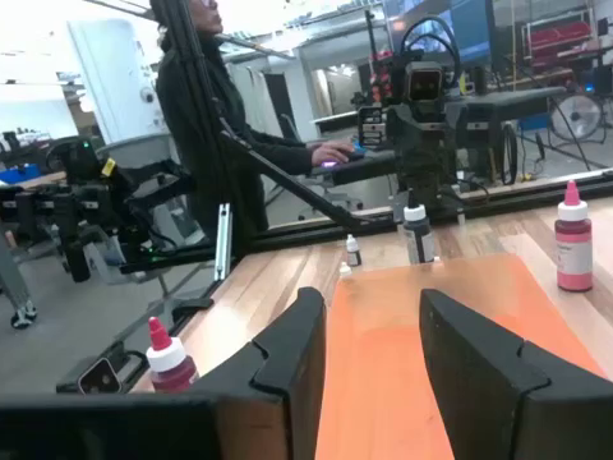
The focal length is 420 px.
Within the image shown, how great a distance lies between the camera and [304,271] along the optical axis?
0.68 m

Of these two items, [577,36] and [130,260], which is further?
[577,36]

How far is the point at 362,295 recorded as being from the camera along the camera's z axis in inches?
17.69

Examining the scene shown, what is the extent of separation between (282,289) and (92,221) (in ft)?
1.40

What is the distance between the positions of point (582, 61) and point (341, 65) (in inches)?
99.25

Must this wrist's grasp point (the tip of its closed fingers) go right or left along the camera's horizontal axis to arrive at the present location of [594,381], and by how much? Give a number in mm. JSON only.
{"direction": "right", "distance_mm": 25}

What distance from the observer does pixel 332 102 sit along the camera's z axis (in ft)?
15.16

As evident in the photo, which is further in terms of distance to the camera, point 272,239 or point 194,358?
point 272,239

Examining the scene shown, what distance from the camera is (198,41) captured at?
734 mm

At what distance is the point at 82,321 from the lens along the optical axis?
9.701 ft

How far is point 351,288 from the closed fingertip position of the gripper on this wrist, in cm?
34.2

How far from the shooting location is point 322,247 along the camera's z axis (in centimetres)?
76.8

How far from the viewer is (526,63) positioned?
168.19 inches

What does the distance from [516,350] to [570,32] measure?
17.263ft

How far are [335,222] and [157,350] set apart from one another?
53.5cm

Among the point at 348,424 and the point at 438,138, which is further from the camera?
the point at 438,138

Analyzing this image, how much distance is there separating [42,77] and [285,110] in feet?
8.32

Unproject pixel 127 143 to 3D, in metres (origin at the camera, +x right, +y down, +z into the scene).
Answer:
(-0.915, -0.442, 2.191)

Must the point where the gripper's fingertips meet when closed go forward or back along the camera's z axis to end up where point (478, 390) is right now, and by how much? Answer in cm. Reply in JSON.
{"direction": "back", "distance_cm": 3.7}

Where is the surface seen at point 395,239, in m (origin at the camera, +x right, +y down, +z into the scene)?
(0.155, 0.017, 0.715)

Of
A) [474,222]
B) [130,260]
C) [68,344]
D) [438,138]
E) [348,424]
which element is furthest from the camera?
[68,344]

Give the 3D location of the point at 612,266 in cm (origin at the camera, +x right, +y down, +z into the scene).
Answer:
(36.0, 4.3, 46.1)

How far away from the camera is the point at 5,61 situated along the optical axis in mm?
4301

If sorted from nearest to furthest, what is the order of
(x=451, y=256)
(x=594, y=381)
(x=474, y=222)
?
1. (x=594, y=381)
2. (x=451, y=256)
3. (x=474, y=222)

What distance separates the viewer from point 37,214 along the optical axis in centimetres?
74.0

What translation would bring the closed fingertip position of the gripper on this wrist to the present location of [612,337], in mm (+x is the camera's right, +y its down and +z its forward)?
(255, 77, 242)

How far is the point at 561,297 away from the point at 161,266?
0.73 meters
